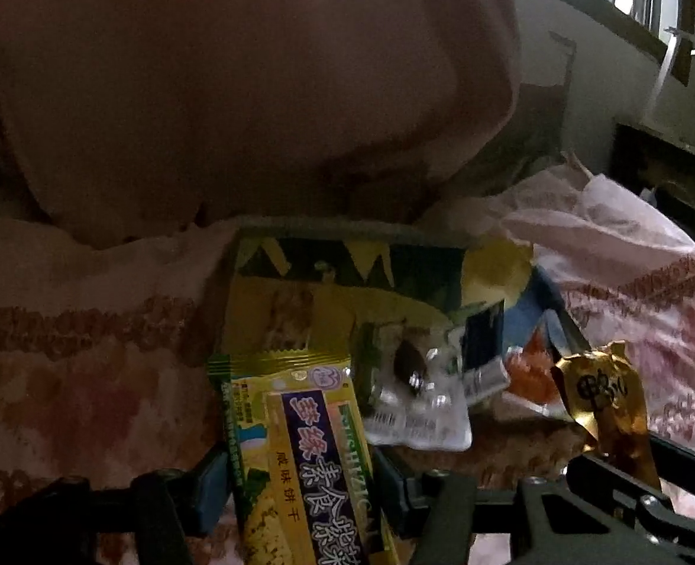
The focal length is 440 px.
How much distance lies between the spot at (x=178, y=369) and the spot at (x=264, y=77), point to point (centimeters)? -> approx. 44.1 cm
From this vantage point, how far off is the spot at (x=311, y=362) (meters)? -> approx. 0.163 m
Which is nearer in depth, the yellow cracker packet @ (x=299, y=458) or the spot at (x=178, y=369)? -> the yellow cracker packet @ (x=299, y=458)
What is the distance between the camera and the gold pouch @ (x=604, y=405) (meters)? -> approx. 0.183 m
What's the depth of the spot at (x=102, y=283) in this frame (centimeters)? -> approx. 37.7 cm
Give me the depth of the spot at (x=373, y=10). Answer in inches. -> approx. 21.3 in
